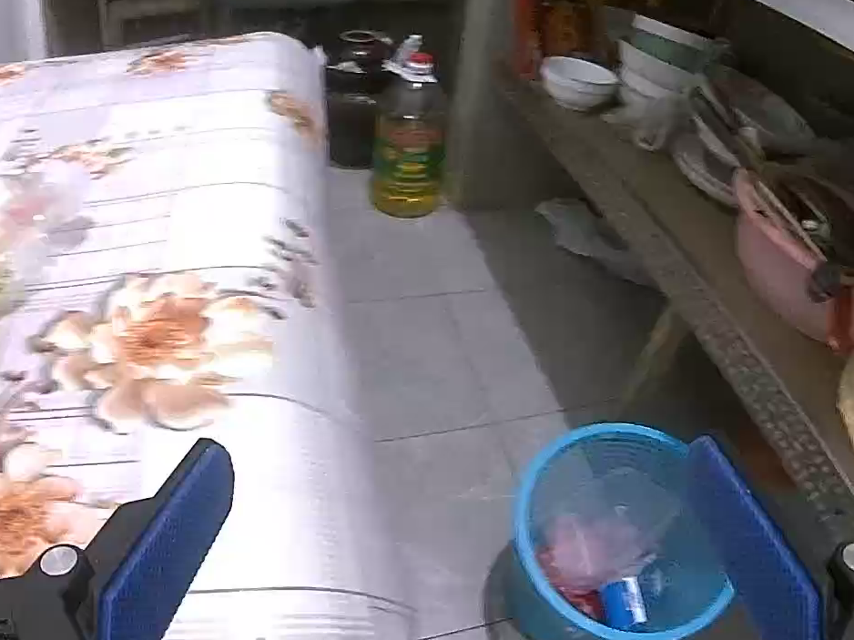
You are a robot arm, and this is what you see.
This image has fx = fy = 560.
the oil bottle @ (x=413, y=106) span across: 5.4 in
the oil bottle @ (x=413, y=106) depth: 42.1 in
